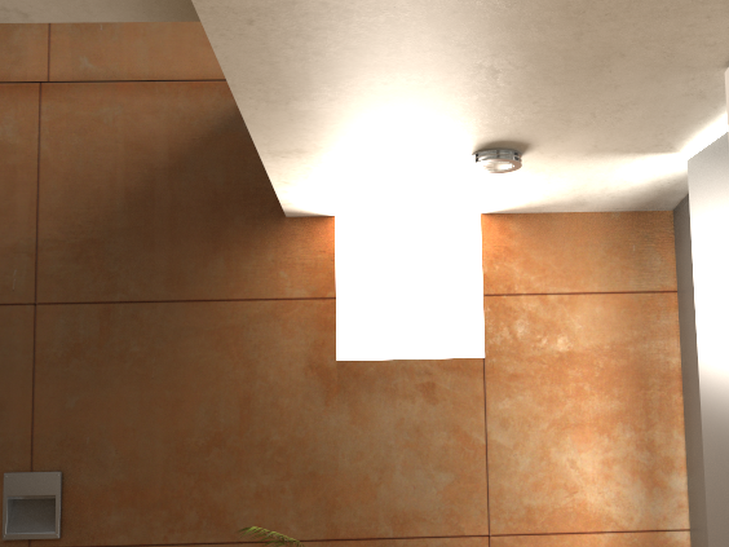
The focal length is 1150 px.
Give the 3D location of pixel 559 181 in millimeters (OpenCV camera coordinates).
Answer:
(729, -344, 4280)

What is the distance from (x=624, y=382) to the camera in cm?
458

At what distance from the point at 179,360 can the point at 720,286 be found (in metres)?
2.18

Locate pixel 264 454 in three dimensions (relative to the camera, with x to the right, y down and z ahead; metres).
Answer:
(-0.40, 0.72, 4.59)

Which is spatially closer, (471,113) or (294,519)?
(471,113)

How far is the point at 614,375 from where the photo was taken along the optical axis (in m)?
4.59

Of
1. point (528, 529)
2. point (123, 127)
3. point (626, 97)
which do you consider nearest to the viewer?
point (626, 97)

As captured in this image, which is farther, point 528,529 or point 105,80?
point 105,80

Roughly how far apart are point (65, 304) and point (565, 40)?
2568mm

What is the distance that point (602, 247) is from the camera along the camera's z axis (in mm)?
4693

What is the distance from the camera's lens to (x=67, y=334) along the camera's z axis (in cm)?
471

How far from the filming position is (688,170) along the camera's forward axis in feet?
12.8

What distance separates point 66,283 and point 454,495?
1.78 m

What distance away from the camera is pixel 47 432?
4.64 m

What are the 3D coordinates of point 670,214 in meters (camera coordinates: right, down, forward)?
(1.27, -0.25, 4.71)

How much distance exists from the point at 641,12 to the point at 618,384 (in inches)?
83.3

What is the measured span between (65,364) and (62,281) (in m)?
0.34

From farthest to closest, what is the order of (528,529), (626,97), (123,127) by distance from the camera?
(123,127)
(528,529)
(626,97)

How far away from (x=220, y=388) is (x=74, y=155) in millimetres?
1142

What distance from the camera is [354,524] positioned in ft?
14.8

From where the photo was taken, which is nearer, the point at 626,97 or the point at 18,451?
the point at 626,97

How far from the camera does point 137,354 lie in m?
4.68

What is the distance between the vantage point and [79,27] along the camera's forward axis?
16.6 feet
